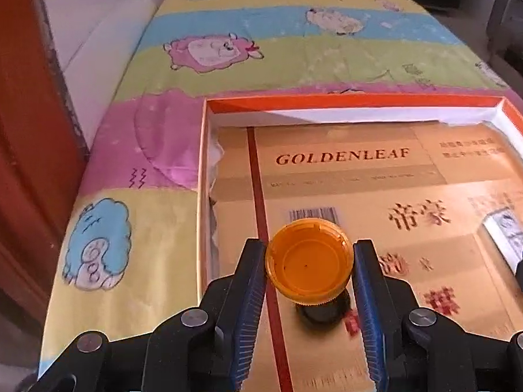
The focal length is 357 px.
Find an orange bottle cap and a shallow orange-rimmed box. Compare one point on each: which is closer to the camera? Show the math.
Orange bottle cap: at (308, 261), depth: about 12.3 cm
Shallow orange-rimmed box: at (352, 102), depth: about 30.9 cm
Depths: 12.3 < 30.9
Closer: orange bottle cap
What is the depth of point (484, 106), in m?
0.339
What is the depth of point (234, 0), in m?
0.565
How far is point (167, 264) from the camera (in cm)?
20.4
